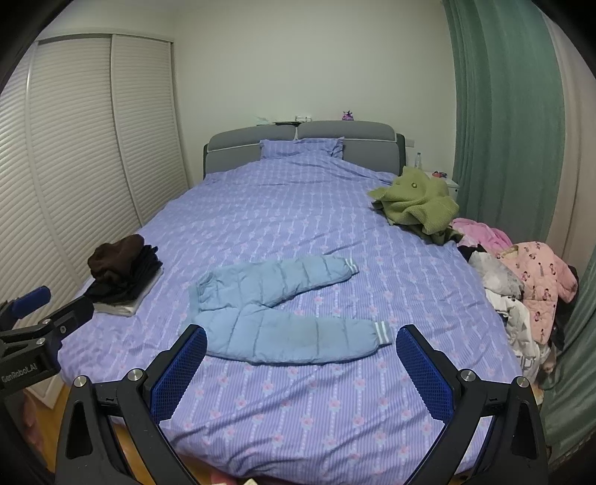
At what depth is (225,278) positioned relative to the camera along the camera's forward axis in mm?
671

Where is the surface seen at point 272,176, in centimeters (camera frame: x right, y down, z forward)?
(-19.8, -55.9, 154.1)

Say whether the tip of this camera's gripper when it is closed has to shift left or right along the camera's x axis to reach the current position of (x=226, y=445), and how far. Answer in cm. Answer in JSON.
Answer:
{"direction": "left", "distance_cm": 15.3}

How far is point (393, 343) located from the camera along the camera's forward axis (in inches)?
19.73

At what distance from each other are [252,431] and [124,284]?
0.599 meters

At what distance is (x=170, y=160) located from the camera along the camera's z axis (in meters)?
2.059

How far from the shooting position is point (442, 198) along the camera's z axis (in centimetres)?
81.6

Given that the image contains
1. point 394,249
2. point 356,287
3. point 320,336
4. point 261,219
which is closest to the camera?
point 320,336

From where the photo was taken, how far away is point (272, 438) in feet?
1.129

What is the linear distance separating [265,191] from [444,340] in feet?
4.083

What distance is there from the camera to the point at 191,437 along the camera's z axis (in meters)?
0.340

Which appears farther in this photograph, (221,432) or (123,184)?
(123,184)

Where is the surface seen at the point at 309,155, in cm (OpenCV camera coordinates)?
(6.4, -78.4, 166.2)

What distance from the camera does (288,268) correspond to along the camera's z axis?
0.714 meters

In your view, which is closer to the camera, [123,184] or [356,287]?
[356,287]

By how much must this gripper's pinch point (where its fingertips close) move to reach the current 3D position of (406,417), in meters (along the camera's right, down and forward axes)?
(0.215, 0.291, 0.218)

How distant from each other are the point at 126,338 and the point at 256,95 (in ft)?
7.457

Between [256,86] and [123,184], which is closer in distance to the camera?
[123,184]

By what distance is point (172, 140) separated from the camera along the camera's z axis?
203.6 cm

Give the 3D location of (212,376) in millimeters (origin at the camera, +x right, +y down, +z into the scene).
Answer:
(-206, 278, 457)

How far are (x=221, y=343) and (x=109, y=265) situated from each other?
49.1 centimetres

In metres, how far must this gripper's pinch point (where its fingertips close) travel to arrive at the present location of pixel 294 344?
0.416

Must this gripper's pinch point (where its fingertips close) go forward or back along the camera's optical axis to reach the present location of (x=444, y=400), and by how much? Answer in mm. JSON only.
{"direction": "back", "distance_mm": 69}

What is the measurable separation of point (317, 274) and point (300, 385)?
1.134ft

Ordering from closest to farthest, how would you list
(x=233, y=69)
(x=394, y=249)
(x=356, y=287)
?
(x=356, y=287)
(x=394, y=249)
(x=233, y=69)

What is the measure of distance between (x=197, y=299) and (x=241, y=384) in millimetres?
291

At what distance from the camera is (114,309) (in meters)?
0.609
